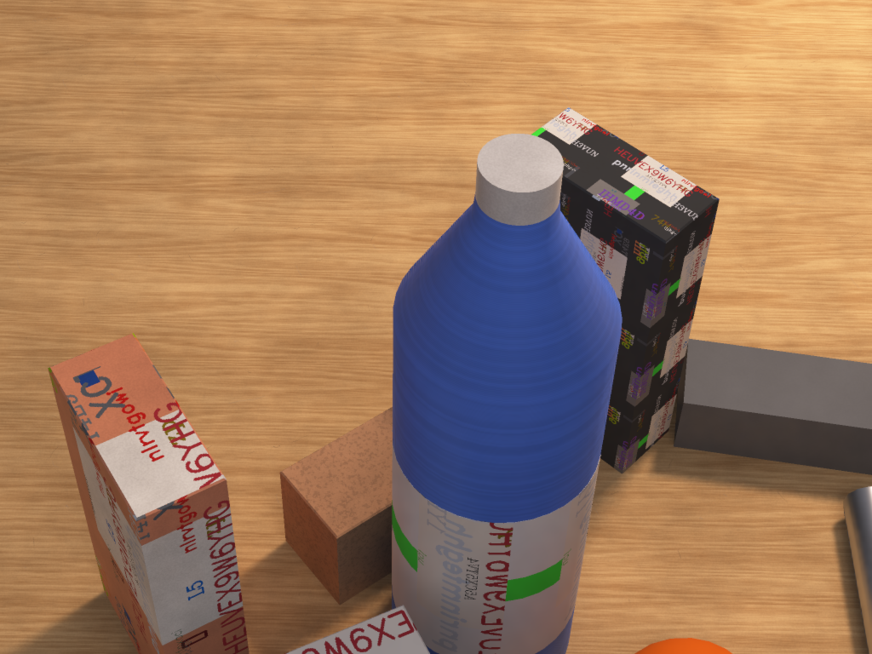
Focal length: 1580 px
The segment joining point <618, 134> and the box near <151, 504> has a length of 508 mm.
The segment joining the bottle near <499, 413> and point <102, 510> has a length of 199 mm.
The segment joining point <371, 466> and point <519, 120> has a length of 341 mm.
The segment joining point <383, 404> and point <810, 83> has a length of 395 mm.
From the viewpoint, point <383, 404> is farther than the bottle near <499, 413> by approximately 290 mm.
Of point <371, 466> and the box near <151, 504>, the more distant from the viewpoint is point <371, 466>.
